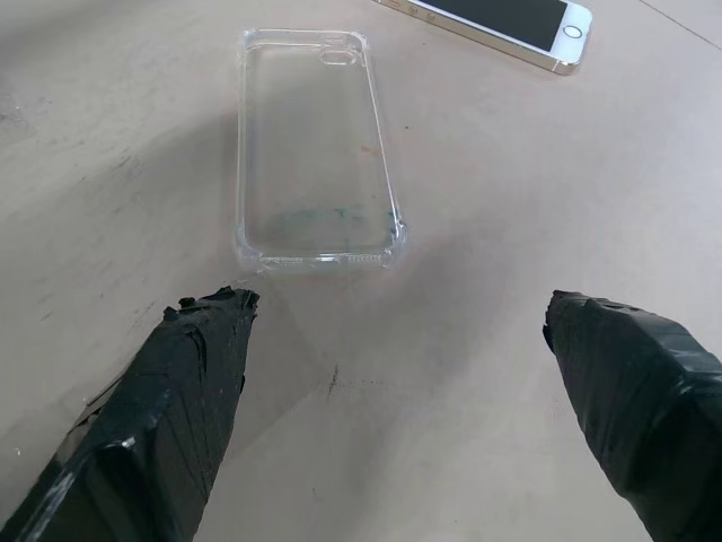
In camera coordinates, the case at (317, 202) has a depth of 16.4 cm.
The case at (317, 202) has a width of 5.7 cm.
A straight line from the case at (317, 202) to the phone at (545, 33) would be 16.4 cm long.
